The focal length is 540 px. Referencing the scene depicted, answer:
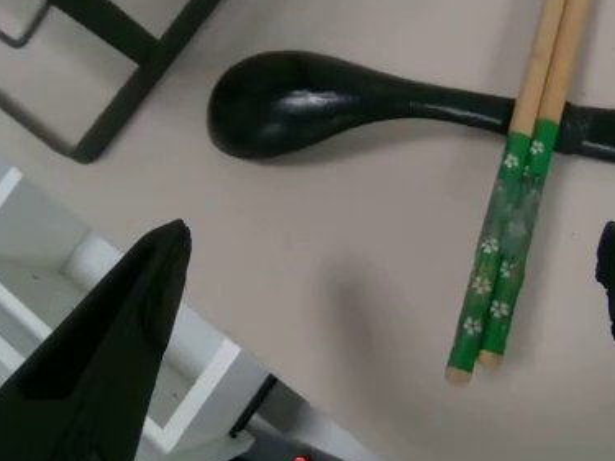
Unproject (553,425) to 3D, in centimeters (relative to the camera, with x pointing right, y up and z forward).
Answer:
(7.8, -6.2, 16.1)

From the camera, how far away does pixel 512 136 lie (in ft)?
0.531

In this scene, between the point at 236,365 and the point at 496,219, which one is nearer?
the point at 496,219

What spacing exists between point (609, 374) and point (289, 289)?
0.110 meters

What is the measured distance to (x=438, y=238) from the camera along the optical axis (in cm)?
18.3

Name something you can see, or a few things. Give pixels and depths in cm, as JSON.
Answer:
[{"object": "black spoon", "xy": [412, 109], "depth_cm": 17.0}, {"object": "chopsticks", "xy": [527, 169], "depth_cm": 15.8}]

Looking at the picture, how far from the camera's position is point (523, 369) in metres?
0.167

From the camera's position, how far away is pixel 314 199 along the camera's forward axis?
7.79 inches

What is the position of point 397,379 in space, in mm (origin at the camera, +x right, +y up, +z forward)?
(30, -51, 177)

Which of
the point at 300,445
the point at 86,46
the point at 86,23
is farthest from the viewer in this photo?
the point at 300,445

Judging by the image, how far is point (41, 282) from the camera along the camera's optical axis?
64.7cm

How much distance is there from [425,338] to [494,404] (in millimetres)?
30

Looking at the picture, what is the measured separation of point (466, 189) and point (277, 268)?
0.073m

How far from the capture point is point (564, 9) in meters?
0.176

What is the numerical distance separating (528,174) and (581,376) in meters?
0.067

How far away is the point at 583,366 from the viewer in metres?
0.162

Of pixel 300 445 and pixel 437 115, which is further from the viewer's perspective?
pixel 300 445

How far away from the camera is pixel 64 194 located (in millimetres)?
228
